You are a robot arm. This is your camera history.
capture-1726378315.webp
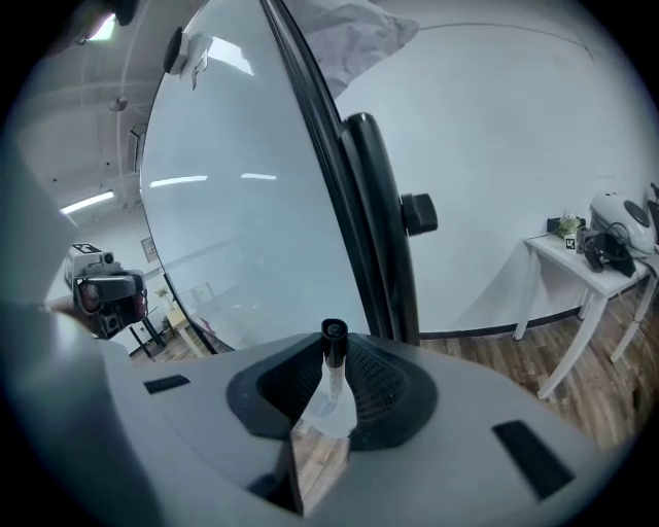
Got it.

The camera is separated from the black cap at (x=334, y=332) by 10.5 centimeters.
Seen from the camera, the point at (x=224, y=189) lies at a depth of 14.4 centimeters.
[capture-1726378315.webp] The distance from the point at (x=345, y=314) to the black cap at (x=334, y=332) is 3.4 centimeters.
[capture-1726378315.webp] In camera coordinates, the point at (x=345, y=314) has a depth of 13.7 centimeters.
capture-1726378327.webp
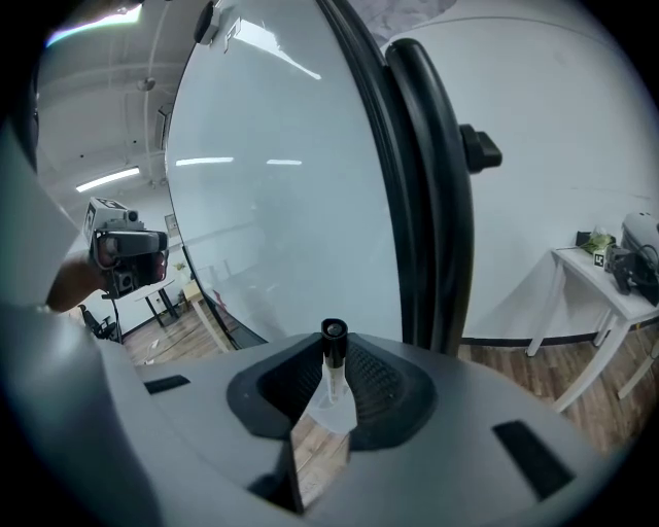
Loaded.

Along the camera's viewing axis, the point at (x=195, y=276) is 80.4 centimeters out.
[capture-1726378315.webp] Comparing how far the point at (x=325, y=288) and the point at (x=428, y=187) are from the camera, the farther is the point at (x=428, y=187).
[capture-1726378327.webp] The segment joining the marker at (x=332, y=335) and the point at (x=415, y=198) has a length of 9.7 centimeters.
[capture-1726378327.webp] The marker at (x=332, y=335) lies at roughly 10.0 centimeters from the camera.
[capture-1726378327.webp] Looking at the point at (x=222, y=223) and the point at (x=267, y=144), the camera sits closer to the point at (x=267, y=144).
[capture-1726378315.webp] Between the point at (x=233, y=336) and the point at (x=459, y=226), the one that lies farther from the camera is the point at (x=459, y=226).
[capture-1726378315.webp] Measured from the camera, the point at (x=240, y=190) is 13.5 centimeters away.
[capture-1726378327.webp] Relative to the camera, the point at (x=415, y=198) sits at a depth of 6.8 centimeters.
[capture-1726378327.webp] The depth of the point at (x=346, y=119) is 7.5 centimeters.
